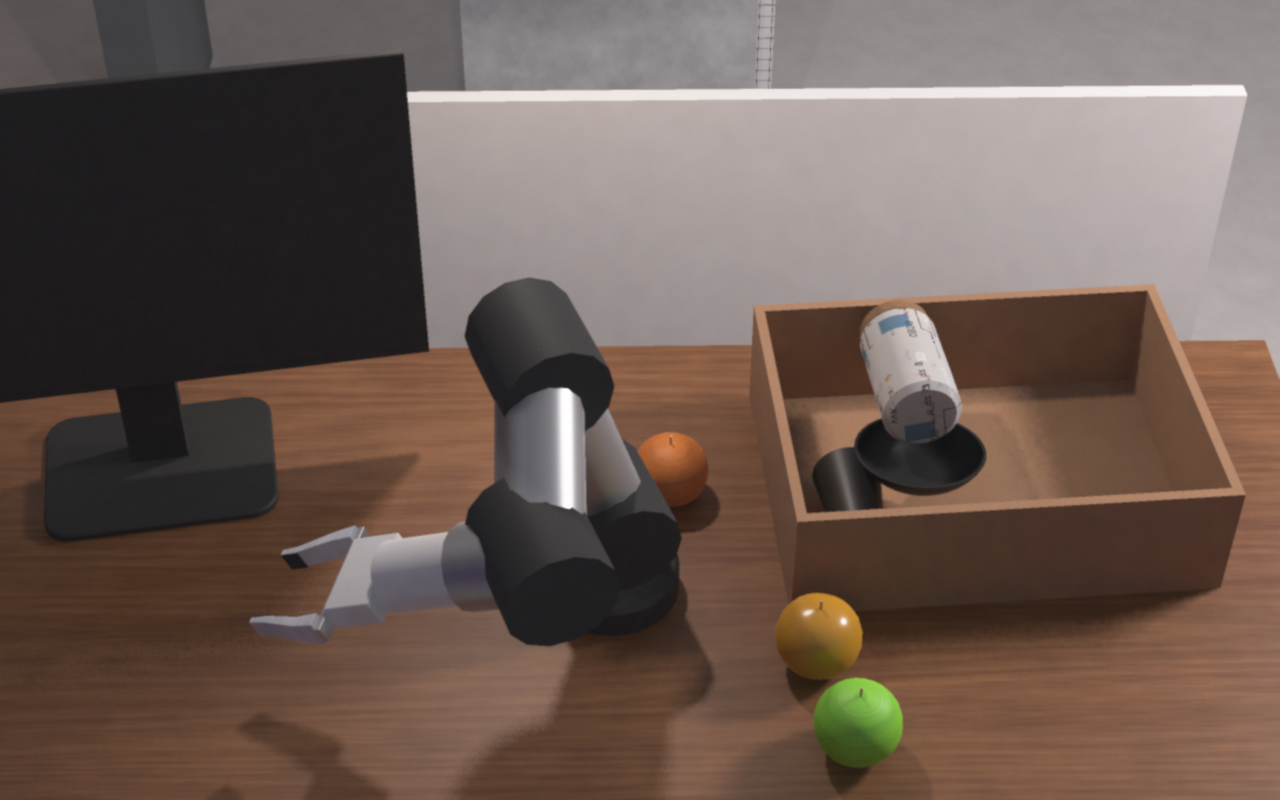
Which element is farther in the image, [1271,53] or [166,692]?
[1271,53]

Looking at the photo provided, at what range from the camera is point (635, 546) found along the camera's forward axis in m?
1.819

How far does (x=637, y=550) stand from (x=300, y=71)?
503 mm

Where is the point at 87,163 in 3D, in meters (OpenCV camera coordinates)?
(-0.474, -0.203, 1.789)

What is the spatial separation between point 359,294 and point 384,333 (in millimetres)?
54

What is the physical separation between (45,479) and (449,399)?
40.2 centimetres

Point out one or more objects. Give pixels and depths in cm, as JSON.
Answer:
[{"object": "bowl", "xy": [920, 460], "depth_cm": 197.4}]

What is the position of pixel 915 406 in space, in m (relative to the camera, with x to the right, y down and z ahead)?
(0.254, 0.006, 1.922)

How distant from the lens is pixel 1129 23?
4122 millimetres

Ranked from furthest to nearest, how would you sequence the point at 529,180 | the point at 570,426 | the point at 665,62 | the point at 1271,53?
the point at 1271,53, the point at 665,62, the point at 529,180, the point at 570,426

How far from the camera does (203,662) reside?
6.082 ft

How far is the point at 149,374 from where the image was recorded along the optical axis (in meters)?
1.952

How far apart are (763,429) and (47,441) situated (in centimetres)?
70.5

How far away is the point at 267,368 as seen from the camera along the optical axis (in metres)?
1.974

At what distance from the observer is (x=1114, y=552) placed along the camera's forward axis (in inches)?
73.98

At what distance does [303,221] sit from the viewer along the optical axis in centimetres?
187.0

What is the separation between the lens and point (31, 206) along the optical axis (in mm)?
1807

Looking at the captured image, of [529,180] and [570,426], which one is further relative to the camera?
[529,180]
